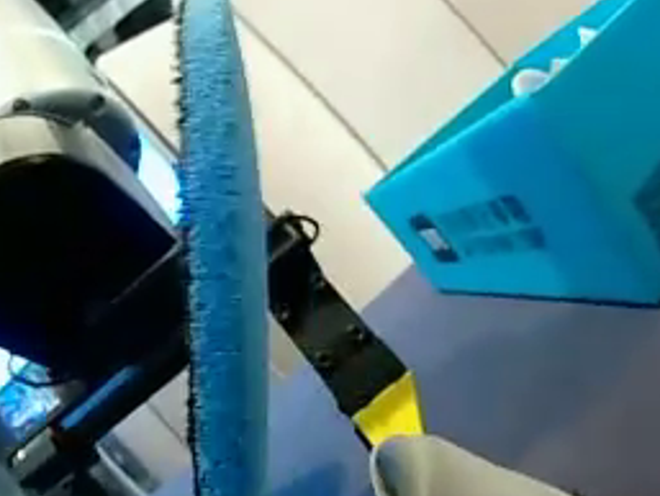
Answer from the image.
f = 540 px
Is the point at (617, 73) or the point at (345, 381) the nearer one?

point at (345, 381)

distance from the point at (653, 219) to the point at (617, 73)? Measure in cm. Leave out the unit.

8.4

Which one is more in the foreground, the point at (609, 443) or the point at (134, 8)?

point at (609, 443)

